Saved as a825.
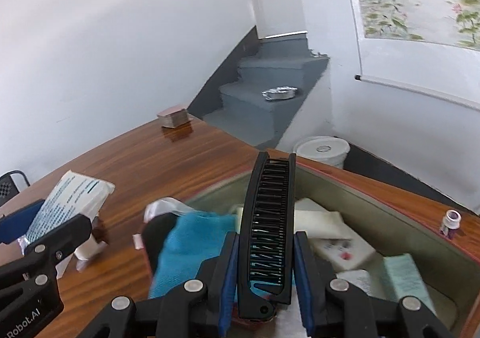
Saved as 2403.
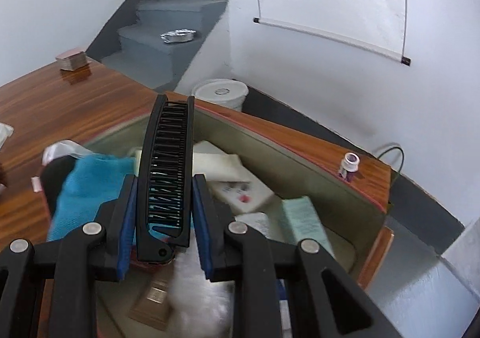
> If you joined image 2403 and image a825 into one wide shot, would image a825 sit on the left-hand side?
Yes.
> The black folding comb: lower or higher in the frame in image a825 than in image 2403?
Lower.
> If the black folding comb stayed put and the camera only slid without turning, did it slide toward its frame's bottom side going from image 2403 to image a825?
No.
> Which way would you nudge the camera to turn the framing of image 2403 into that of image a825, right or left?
Left.
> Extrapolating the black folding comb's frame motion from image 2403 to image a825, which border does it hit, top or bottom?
Bottom.
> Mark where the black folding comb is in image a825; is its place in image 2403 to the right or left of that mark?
Left.
